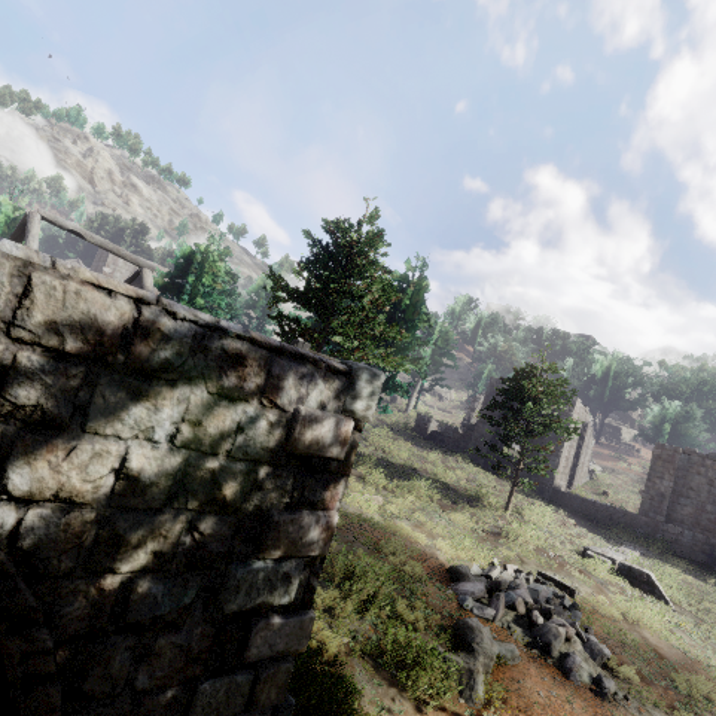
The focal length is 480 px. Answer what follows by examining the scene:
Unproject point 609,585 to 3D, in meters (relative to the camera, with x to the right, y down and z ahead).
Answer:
(8.99, 8.18, 16.63)

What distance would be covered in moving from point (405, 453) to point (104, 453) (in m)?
26.7

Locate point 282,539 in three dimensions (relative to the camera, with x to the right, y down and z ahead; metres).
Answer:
(-0.61, 1.47, 3.79)

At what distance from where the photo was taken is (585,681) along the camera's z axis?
9.96 meters

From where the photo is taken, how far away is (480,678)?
8.18 m

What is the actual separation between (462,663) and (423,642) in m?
0.74

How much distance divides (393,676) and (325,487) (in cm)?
566

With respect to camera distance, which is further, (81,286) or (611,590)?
(611,590)

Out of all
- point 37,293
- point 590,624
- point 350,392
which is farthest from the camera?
point 590,624

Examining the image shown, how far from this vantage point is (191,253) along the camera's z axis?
102 ft

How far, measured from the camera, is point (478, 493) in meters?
22.9

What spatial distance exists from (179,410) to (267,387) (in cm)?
68

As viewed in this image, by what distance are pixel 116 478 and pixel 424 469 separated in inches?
953

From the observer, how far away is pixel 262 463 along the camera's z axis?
3.65 metres

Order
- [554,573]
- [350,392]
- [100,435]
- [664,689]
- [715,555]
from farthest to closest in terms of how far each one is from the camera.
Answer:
[715,555]
[554,573]
[664,689]
[350,392]
[100,435]

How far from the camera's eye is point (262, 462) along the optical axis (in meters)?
3.65

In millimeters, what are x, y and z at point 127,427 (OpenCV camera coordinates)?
(-1405, 435, 2918)

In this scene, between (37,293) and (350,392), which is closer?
(37,293)

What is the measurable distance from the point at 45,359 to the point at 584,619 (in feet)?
50.1

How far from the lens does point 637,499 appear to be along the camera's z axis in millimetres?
36342

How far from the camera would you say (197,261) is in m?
31.2

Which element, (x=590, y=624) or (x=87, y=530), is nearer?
(x=87, y=530)

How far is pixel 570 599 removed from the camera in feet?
48.1
